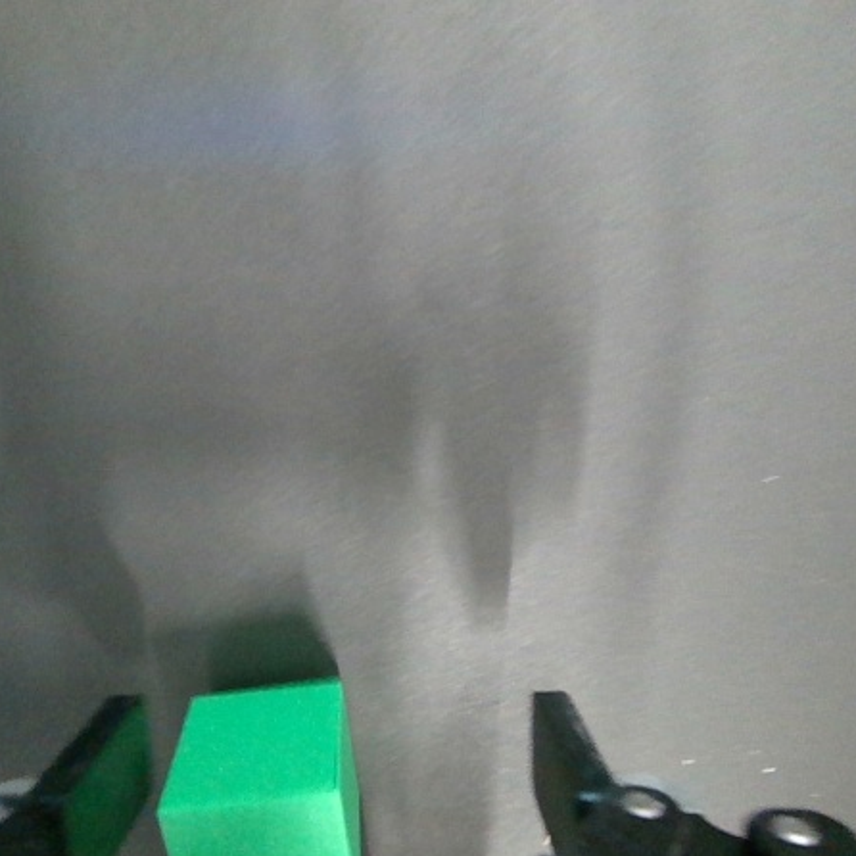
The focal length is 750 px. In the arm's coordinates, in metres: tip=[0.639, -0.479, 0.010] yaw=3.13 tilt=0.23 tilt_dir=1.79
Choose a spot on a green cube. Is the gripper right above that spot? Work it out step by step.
Green cube: at (263, 797)
Spot straight below the gripper: (341, 750)
Gap right in the image ≈ -0.014 m
Gap up in the image ≈ 0.011 m (measured in the arm's xy plane; from this camera angle, the point appears below the landing spot)
Image right, in the arm's axes = (cos(yaw), sin(yaw)) = (cos(3.13), sin(3.13)) = (-1.000, 0.012)
Image up, in the arm's axes = (-sin(yaw), cos(yaw)) = (-0.012, -1.000)
Move = gap right · image right + gap up · image up = -0.014 · (-1.000, 0.012) + 0.011 · (-0.012, -1.000) = (0.014, -0.011) m
Target = tip + move = (0.639, -0.479) + (0.014, -0.011) = (0.653, -0.490) m
Distance to move = √(0.014² + (-0.011)²) = 0.018 m
Lined up (within 0.02 m)? 0.018 < 0.02, so yes
